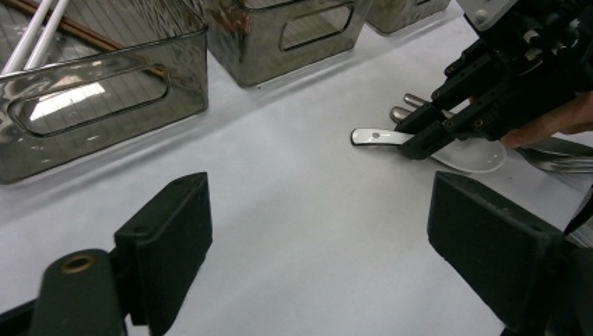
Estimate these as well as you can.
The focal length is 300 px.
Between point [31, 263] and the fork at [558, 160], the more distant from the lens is the fork at [558, 160].
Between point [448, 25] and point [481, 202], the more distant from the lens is point [448, 25].
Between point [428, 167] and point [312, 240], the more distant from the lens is point [428, 167].
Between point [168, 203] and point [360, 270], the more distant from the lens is point [360, 270].
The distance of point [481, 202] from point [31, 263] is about 0.227 m.
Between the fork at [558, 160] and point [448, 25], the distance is 0.224 m.
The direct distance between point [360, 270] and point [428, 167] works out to 0.120 m.
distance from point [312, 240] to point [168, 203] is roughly 0.150 m
